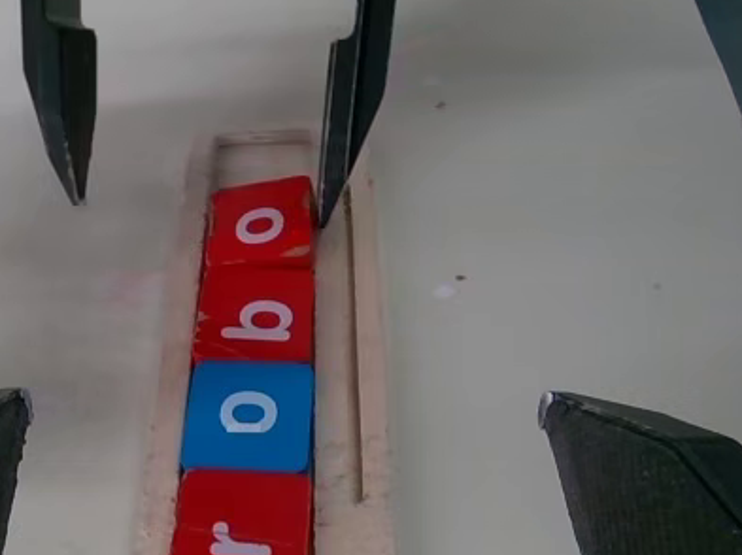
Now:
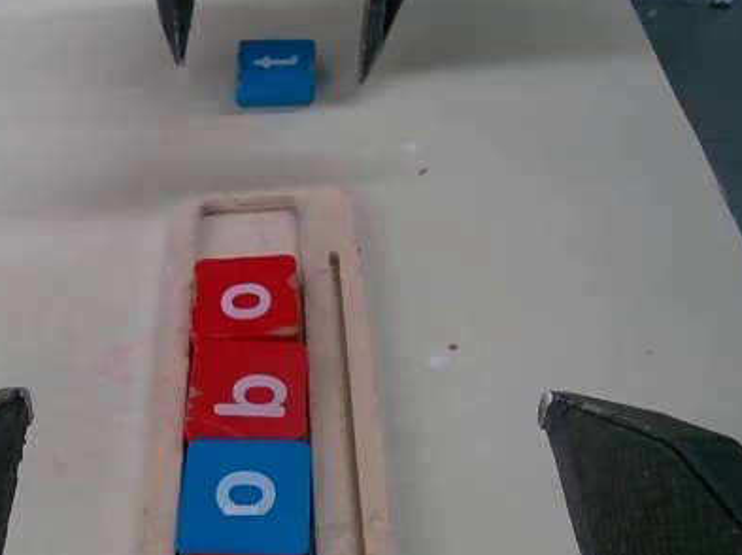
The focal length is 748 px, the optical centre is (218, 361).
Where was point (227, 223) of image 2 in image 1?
[242, 155]
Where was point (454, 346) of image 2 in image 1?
[461, 277]
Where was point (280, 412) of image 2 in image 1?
[285, 336]
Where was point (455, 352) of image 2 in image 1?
[462, 283]
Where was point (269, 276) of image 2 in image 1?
[282, 201]
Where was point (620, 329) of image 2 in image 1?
[629, 263]
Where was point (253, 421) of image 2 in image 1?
[259, 344]
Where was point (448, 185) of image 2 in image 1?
[464, 120]
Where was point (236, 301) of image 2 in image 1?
[249, 226]
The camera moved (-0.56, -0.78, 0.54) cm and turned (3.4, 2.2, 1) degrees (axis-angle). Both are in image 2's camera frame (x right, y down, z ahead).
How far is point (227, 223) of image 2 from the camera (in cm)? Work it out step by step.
Match in image 1: (242, 155)
Lens distortion: small
Without the rotation = (242, 155) rotated by (-3.4, -2.2, -1) degrees = (210, 202)
Disparity in y = 202 - 223 = -21 px
Pixels from centre = 202 - 361 = -159 px
Depth = (focal length * move down - pixels from centre * move ahead) / disparity = (748 * (-0.78) - (-159) * 0.54) / (-21) = (-583.44 - (-85.86)) / (-21) = -497.58 / (-21) = 23.7 cm
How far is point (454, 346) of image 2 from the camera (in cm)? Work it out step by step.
Match in image 1: (461, 277)
Lens distortion: small
Without the rotation = (461, 277) rotated by (-3.4, -2.2, -1) degrees = (427, 319)
Disparity in x = 427 - 454 = -27 px
Pixels from centre = 427 - 218 = 209 px
Depth = (focal length * move right - pixels from centre * move ahead) / disparity = (748 * (-0.56) - 209 * 0.54) / (-27) = (-418.88 - 112.86) / (-27) = -531.74 / (-27) = 19.7 cm
